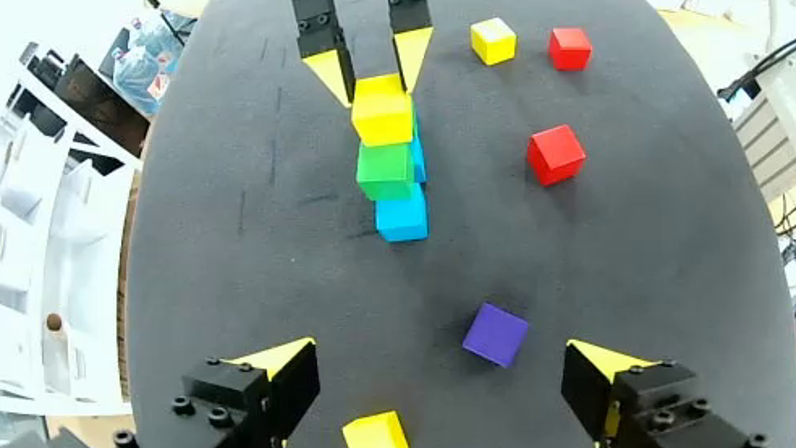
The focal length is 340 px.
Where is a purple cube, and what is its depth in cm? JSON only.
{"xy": [495, 332], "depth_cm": 19.0}
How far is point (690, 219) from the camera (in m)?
0.229
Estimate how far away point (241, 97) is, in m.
0.316
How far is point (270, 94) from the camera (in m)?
0.311
